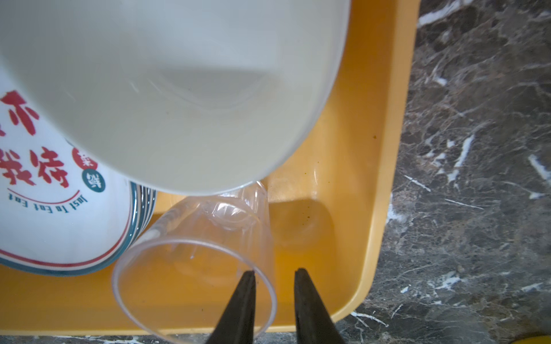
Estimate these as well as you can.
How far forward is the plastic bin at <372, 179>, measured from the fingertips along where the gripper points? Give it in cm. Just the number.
2.1

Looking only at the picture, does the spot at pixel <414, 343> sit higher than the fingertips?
no

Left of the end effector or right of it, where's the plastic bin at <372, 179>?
right

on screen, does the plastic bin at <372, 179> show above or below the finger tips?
above

